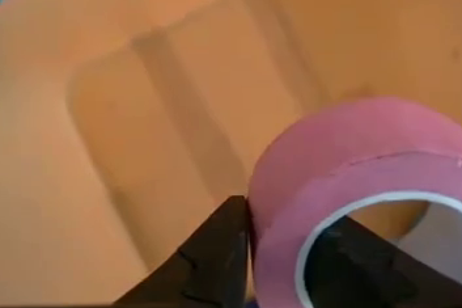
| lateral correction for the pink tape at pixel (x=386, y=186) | Right. |
